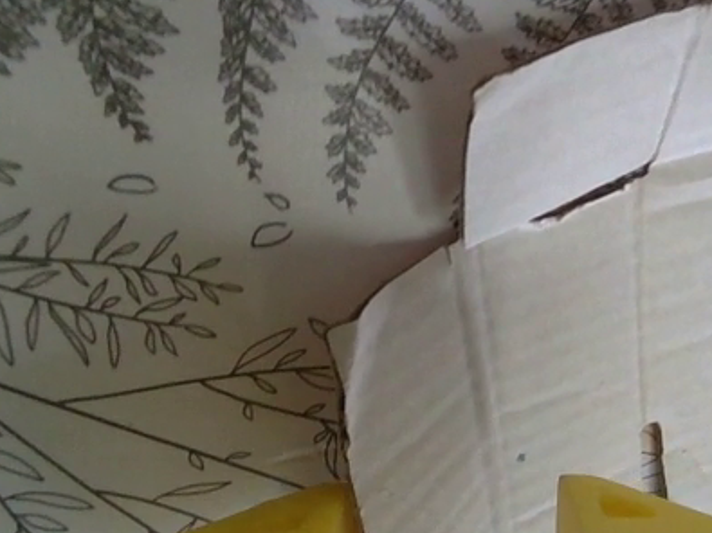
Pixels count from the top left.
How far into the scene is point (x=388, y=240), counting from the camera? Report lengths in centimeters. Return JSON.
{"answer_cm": 9.4}
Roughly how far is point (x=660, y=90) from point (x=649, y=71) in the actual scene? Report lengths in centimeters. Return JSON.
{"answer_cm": 0.4}
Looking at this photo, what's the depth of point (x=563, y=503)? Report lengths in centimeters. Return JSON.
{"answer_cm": 8.4}
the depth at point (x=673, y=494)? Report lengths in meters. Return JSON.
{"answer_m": 0.126}
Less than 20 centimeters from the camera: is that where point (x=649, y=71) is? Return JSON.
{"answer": true}
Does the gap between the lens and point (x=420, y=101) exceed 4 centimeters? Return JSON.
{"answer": true}
